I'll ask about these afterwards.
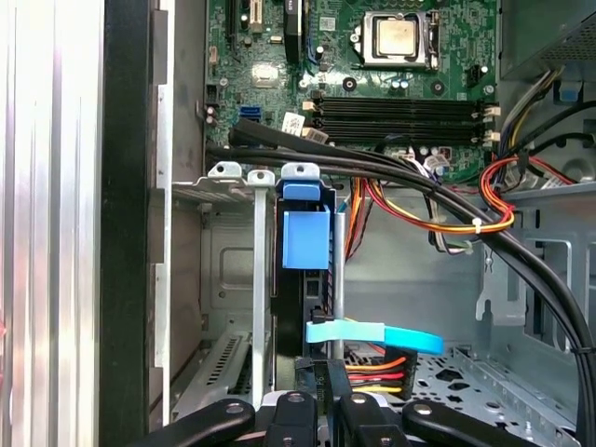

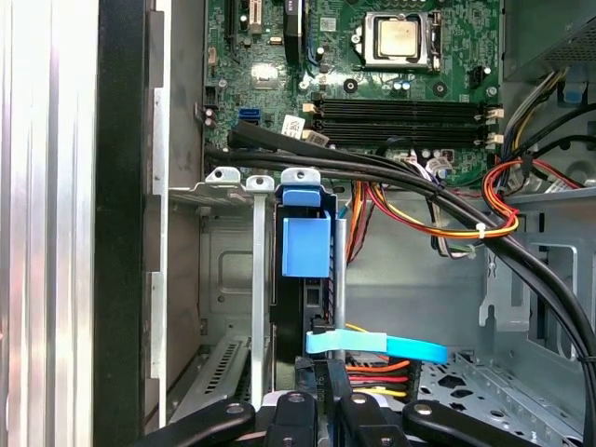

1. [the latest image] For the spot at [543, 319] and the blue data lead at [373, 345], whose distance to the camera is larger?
spot at [543, 319]
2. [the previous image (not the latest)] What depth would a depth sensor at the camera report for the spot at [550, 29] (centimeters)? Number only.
25.8
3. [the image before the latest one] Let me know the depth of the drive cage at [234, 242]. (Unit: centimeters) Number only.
31.9
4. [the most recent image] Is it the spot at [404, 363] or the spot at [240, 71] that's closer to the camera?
spot at [404, 363]
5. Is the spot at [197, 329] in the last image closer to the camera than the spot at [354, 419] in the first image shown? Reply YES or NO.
NO
